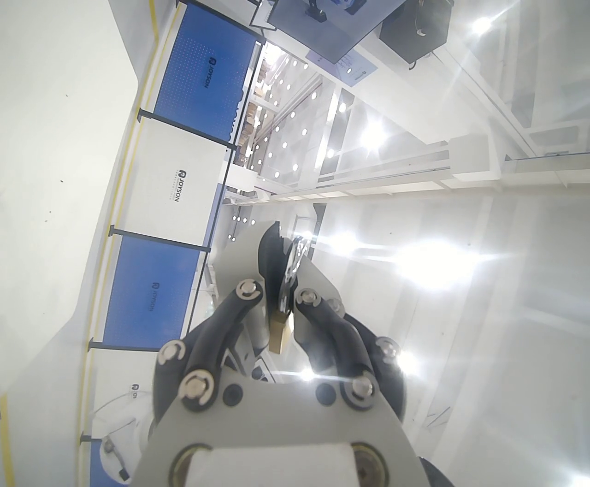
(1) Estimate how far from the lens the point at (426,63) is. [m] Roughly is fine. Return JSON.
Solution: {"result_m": 3.0}
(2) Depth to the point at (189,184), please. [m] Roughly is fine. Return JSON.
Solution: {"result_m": 2.9}
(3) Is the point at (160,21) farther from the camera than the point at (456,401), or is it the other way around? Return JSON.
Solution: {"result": "point at (456,401)"}
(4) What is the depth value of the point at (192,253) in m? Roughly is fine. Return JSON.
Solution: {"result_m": 3.0}
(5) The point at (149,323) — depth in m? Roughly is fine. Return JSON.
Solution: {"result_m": 2.9}
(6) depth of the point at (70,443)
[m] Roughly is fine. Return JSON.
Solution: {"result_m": 2.3}
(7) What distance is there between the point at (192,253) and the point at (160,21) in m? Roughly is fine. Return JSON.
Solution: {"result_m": 2.8}
